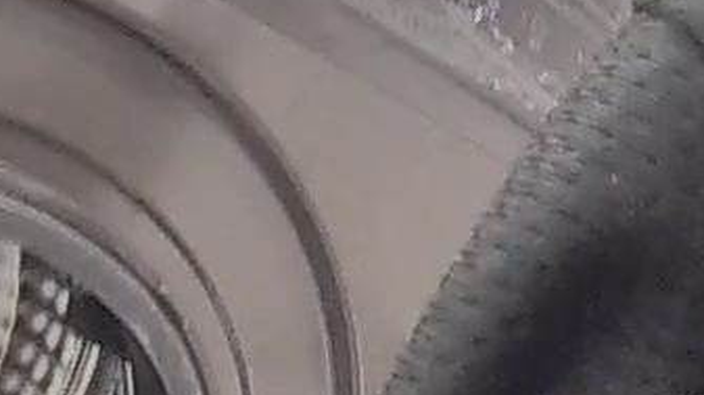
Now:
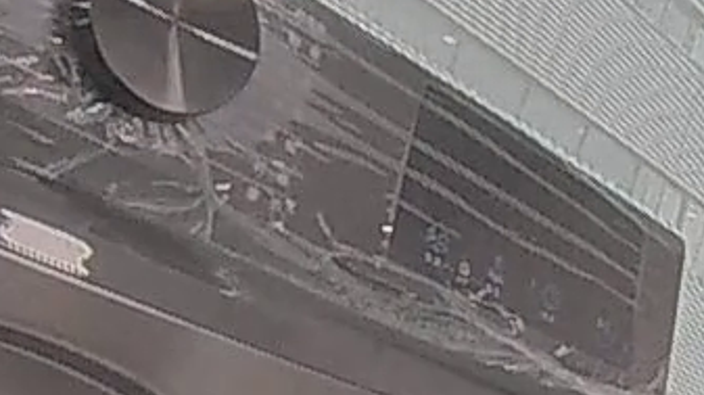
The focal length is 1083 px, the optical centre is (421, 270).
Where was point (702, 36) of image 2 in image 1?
out of view
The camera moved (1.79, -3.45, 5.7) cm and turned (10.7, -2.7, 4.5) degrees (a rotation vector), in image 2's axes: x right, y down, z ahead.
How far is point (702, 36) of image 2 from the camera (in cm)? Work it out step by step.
Same point in image 1: out of view, so can't triangulate
Estimated depth ≈ 181.1 cm
